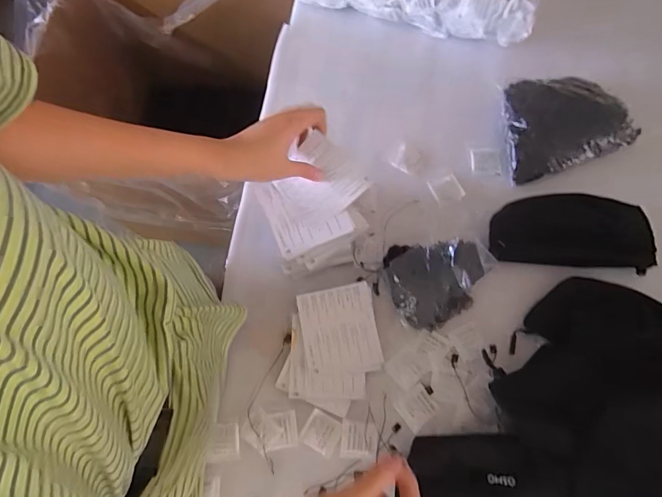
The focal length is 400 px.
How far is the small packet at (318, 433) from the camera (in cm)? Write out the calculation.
Endpoints: (305, 423), (338, 443)
Real size ≈ 4.4 cm
Size in the image = √((338 - 305)² + (443 - 423)²) = 39 px
Distance from the camera = focal length · real size / size in the image = 400 · 4.4 / 39 = 45.1 cm
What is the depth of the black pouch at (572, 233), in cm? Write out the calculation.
Endpoints: (489, 222), (654, 237)
Real size ≈ 20.3 cm
Size in the image = √((654 - 489)² + (237 - 222)²) = 166 px
Distance from the camera = focal length · real size / size in the image = 400 · 20.3 / 166 = 48.9 cm
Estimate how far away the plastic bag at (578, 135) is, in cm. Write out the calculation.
Endpoints: (506, 130), (641, 130)
Real size ≈ 18.0 cm
Size in the image = 641 - 506 = 135 px
Distance from the camera = focal length · real size / size in the image = 400 · 18.0 / 135 = 53.3 cm
